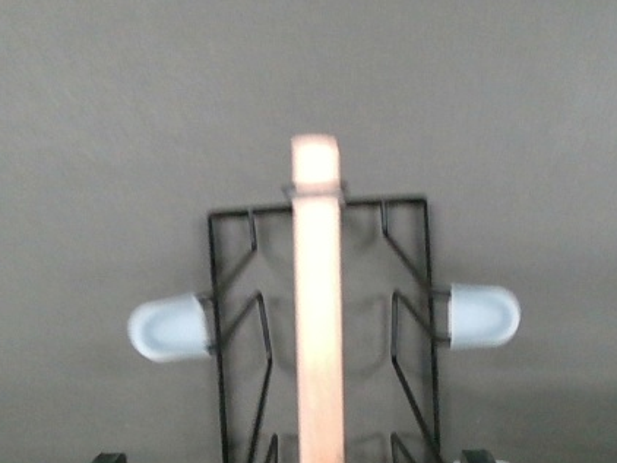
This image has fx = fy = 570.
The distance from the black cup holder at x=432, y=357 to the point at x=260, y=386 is 10.7 cm.
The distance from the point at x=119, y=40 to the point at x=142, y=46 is 1.4 cm.
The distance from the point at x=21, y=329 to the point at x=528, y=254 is 31.3 cm.
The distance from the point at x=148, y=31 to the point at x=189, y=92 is 4.3 cm.
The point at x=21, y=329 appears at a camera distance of 34.7 cm.
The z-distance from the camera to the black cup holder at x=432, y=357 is 34.1 cm.
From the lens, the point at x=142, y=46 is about 34.9 cm away.
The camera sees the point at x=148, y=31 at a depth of 34.9 cm.
